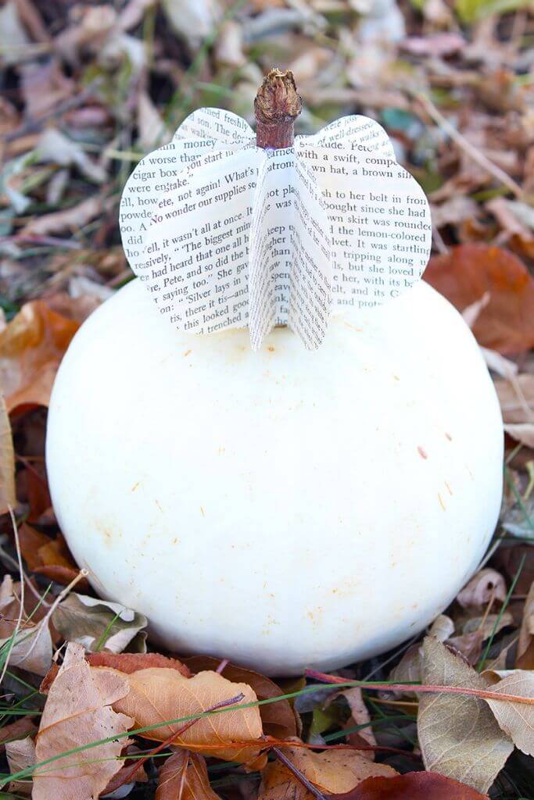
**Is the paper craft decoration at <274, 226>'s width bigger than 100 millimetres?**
No

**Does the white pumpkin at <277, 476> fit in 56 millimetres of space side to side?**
No

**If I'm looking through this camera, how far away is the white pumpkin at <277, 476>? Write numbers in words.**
Three hundred fifty-two millimetres

